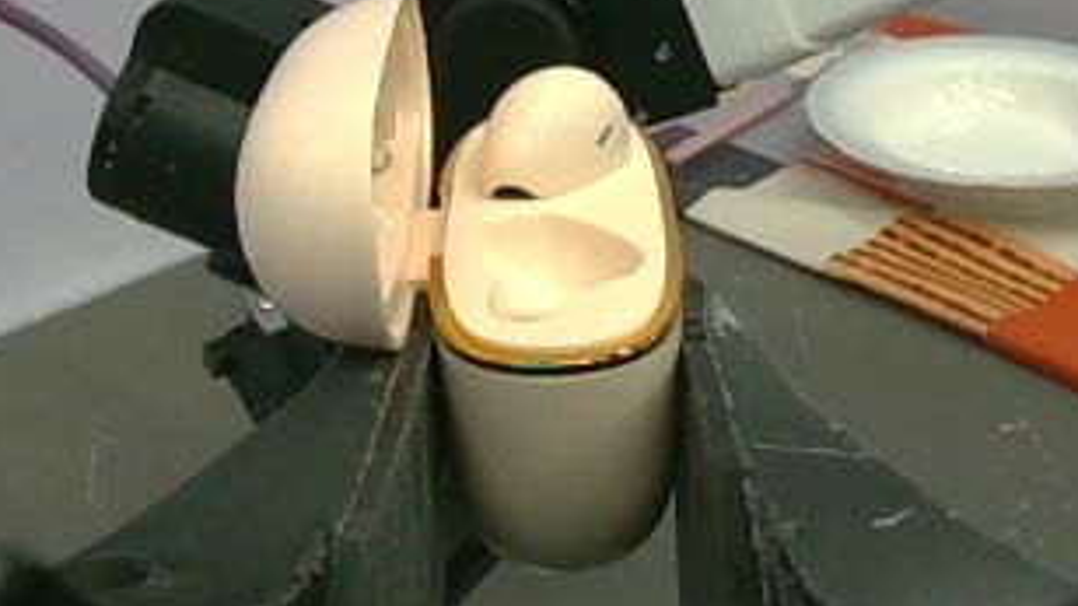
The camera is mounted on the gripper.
The lid at [334, 173], when compared with the pale peach charging case at [551, 288] in the photo, sits on the left.
Considering only the image's vertical axis, the way the lid at [334, 173] lies from the pale peach charging case at [551, 288] is up.
Carrying the pale earbud at [558, 131] to the lid at [334, 173] means a horizontal move to the left in the frame.
Sliding the pale peach charging case at [551, 288] over to the pale earbud at [558, 131] would move it in the image in this vertical direction: up.
